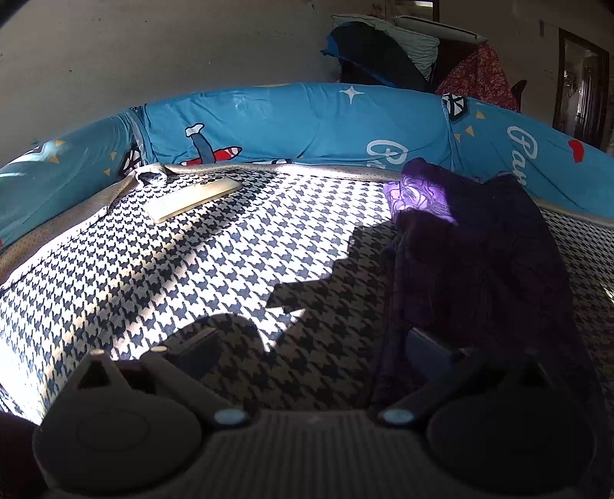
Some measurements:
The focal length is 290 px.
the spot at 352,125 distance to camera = 485 mm
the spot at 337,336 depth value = 232 mm
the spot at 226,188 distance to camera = 444 mm
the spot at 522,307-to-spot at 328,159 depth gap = 291 mm
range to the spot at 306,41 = 1135 mm
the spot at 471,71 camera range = 939 mm
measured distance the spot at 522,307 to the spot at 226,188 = 443 mm
